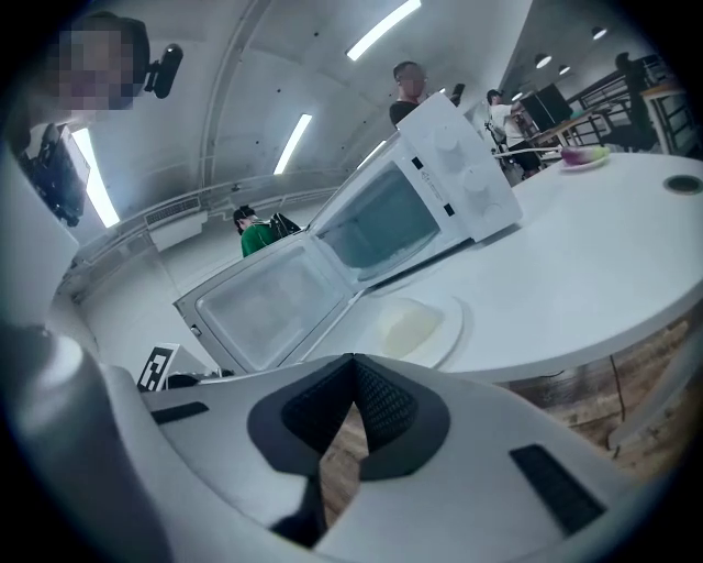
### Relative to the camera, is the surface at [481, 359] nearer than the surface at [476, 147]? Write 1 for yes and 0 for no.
1

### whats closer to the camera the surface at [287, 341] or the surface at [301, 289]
the surface at [287, 341]

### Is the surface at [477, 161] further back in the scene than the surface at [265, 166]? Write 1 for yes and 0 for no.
0

